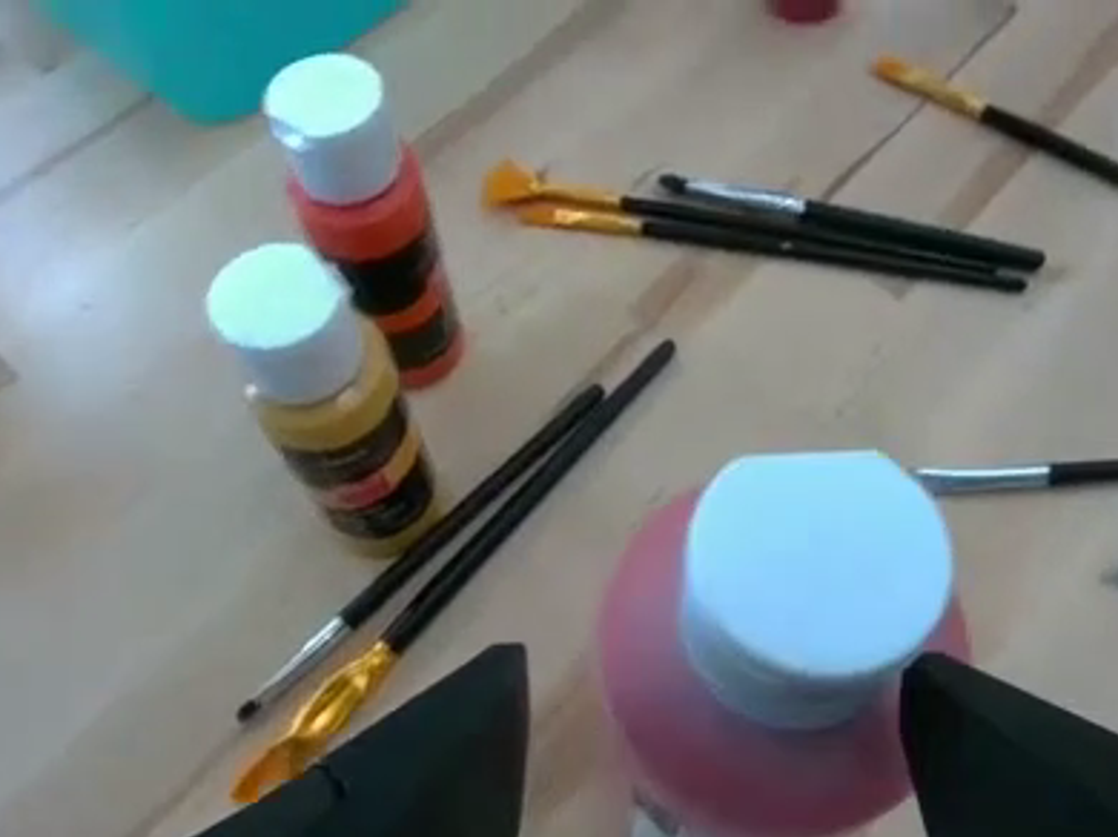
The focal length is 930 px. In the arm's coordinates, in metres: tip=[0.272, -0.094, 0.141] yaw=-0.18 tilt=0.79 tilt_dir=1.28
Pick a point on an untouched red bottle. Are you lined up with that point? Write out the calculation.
Untouched red bottle: pixel (763, 686)
Where the gripper would land if lowered vertically: (718, 686)
Gap right in the picture ≈ 0.003 m
Gap up in the picture ≈ -0.001 m
Picture right, in the arm's axes = (cos(yaw), sin(yaw)) = (cos(-0.18), sin(-0.18)) = (0.984, -0.179)
Picture up, in the arm's axes = (-sin(yaw), cos(yaw)) = (0.179, 0.984)
Move = gap right × picture right + gap up × picture up = 0.003 × (0.984, -0.179) + (-0.001) × (0.179, 0.984) = (0.003, -0.002) m
New position = tip + move = (0.272, -0.094) + (0.003, -0.002) = (0.275, -0.096) m
Length of the move = √(0.003² + (-0.002)²) = 0.004 m
Lined up (within 0.02 m)? 0.004 < 0.02, so yes
